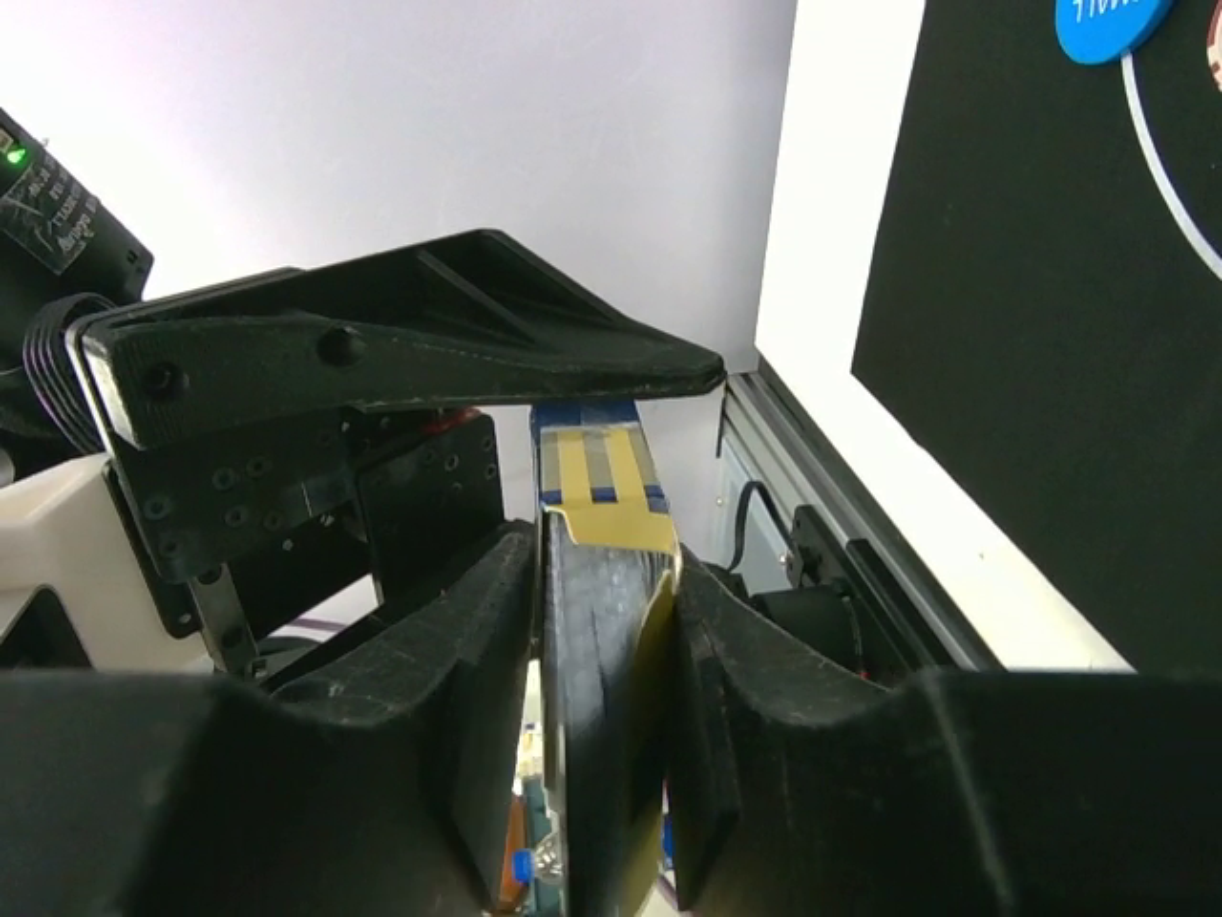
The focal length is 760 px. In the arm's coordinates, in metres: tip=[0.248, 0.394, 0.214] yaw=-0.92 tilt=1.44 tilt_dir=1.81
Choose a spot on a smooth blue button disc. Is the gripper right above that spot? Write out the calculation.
Smooth blue button disc: pixel (1096, 29)
Where the gripper would land: right of the picture
Gap right in the picture ≈ -0.147 m
Gap up in the picture ≈ 0.103 m
Picture right, in the arm's axes = (cos(yaw), sin(yaw)) = (cos(-0.92), sin(-0.92)) = (0.606, -0.796)
Picture up, in the arm's axes = (-sin(yaw), cos(yaw)) = (0.796, 0.606)
Move = gap right * picture right + gap up * picture up = -0.147 * (0.606, -0.796) + 0.103 * (0.796, 0.606) = (-0.007, 0.179) m
Target = tip + move = (0.248, 0.394) + (-0.007, 0.179) = (0.241, 0.573) m
Length of the move = sqrt((-0.007)^2 + 0.179^2) = 0.179 m
Lined up (within 0.02 m)? 0.179 >= 0.02, so no
